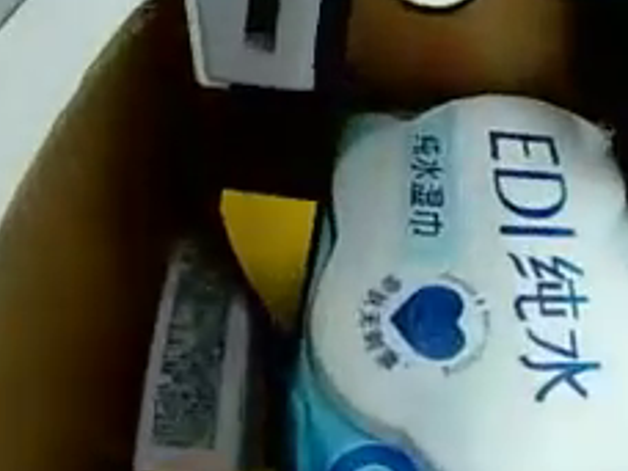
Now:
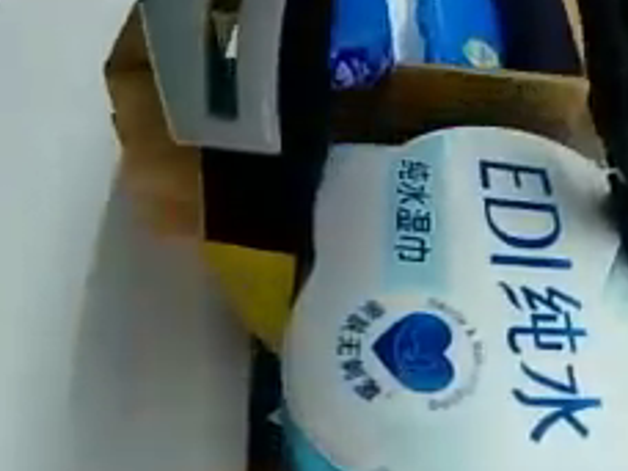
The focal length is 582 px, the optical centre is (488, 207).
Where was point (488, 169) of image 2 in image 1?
moved
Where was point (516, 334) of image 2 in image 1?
moved
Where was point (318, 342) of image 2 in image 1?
moved
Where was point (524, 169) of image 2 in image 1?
moved
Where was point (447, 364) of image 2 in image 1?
moved
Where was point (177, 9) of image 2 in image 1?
moved
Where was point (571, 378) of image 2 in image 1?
moved
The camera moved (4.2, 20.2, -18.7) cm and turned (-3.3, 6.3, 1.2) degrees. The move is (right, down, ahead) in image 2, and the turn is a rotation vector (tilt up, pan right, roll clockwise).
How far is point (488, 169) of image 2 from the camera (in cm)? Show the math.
Match in image 1: it moved, so can't triangulate
Depth by eye ≈ 13.0 cm
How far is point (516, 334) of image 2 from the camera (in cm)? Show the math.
Match in image 1: it moved, so can't triangulate
Depth by eye ≈ 10.1 cm
